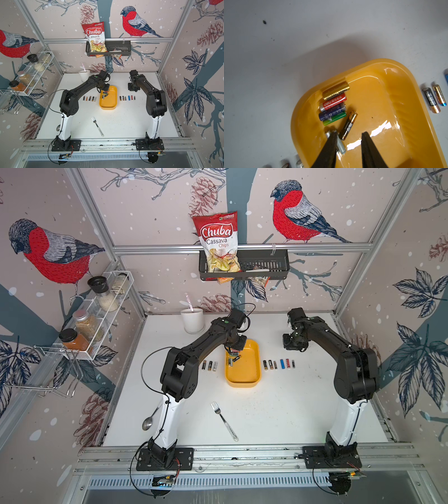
> In the gripper frame, how far must I translate up or down so I'm aligned with the silver battery at (341, 146)?
Options: down 9 cm | up 9 cm
down 9 cm
> Tell me the along-axis distance from the gripper's tips to the silver battery at (341, 146).
Options: 13 cm | 4 cm | 7 cm
4 cm
> How much do the fingers need to go left or right to get in line with the storage box at (398, 116)?
Options: left 9 cm | right 9 cm
right 9 cm
> Along the direction of approach, how far does the storage box at (398, 116) lie ahead of the tips?
Options: 7 cm | 13 cm | 4 cm
7 cm
